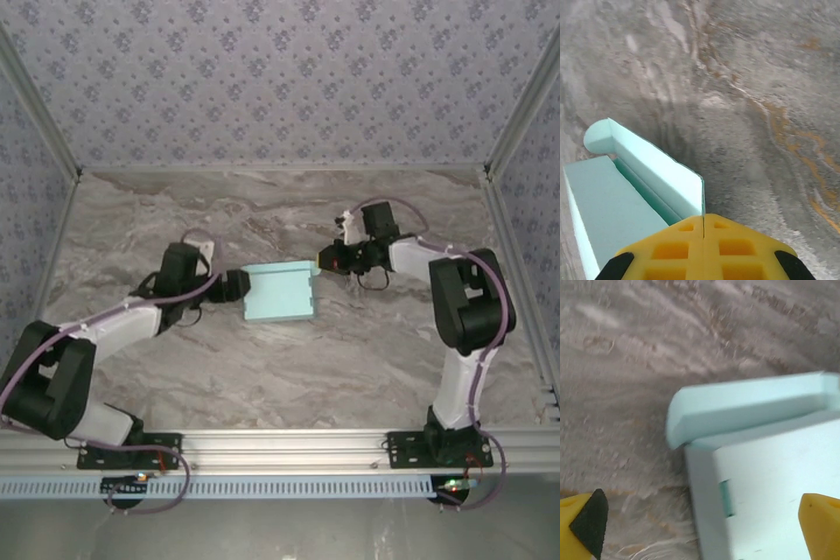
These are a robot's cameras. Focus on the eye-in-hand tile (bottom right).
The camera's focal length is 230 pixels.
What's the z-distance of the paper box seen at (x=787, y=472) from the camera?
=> 14.4 centimeters
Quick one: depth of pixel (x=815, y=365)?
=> 30.0 centimeters
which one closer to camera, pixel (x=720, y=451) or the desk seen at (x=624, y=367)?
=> pixel (x=720, y=451)
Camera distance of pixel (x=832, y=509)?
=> 7.4 centimeters
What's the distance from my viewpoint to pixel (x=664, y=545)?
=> 15.6 centimeters
